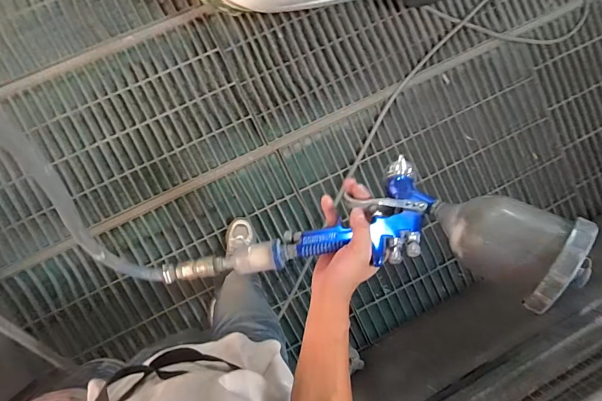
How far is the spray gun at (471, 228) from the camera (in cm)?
42.5
